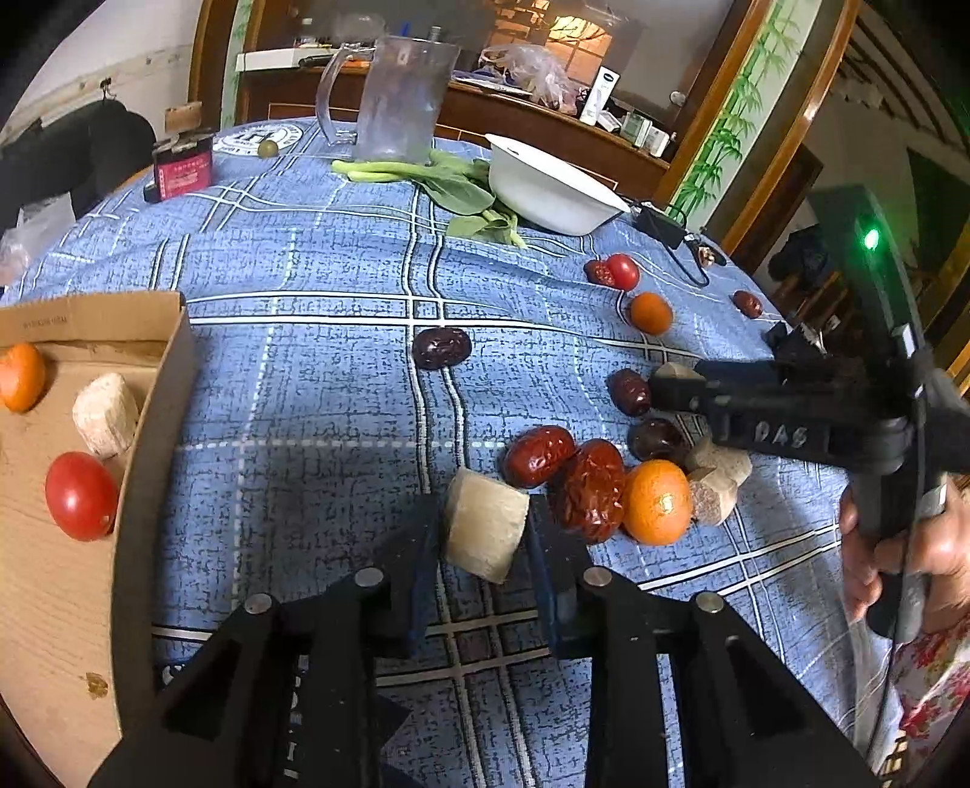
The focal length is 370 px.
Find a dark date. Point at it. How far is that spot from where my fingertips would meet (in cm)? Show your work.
Where the fingertips would meet: at (482, 505), depth: about 13.1 cm
Dark date: at (441, 347), depth: about 16.2 cm
Ahead = object depth - fingertip depth = 16.2 - 13.1 = 3.1 cm
Right of the fingertips: about -1.8 cm
Down from the fingertips: about -6.2 cm
Total distance = sqrt(ahead^2 + right^2 + down^2) = sqrt(3.1^2 + (-1.8)^2 + (-6.2)^2) = 7.2 cm
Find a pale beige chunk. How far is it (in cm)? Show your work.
Position in the image: (485, 525)
Edges: (444, 512), (519, 540)
Apparent span = sqrt((519 - 444)^2 + (540 - 512)^2) = 80 px
True span: about 2.4 cm
Distance = focal length * true span / apparent span = 370 * 2.4 / 80 = 11.1 cm
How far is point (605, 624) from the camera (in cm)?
6.4
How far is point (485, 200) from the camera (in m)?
0.278
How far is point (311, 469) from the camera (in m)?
0.122
